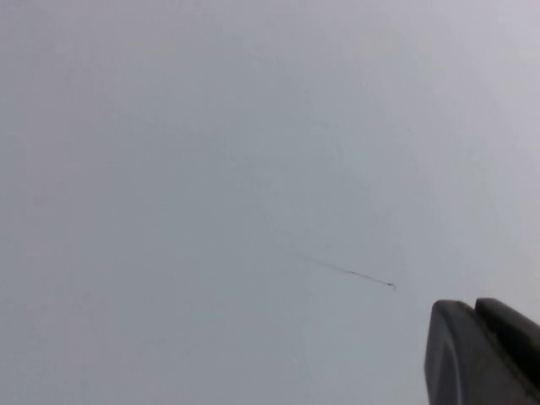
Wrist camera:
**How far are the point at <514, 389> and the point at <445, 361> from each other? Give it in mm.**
~24 mm

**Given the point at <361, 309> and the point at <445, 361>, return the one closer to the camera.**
The point at <445, 361>

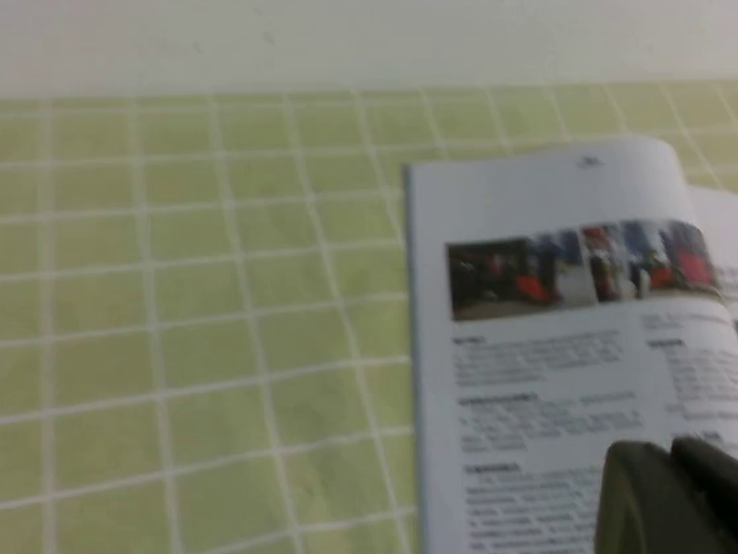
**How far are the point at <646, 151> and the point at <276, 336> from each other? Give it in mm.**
~310 mm

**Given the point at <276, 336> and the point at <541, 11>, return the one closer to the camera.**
The point at <276, 336>

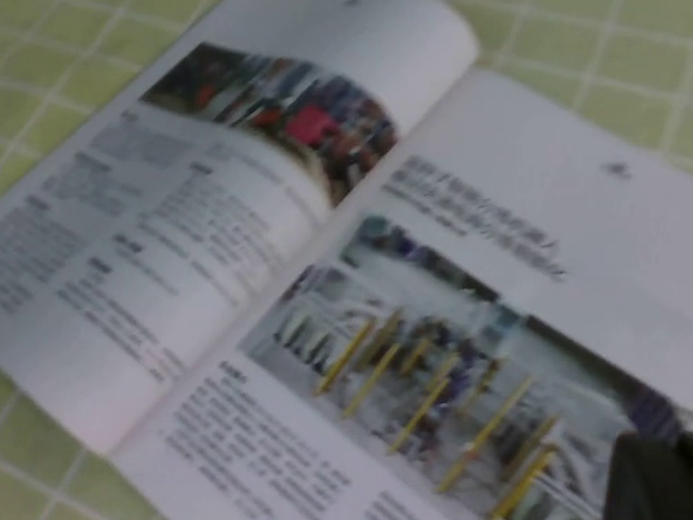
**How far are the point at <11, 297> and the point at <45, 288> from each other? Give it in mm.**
~21 mm

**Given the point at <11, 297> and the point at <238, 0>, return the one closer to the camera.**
The point at <11, 297>

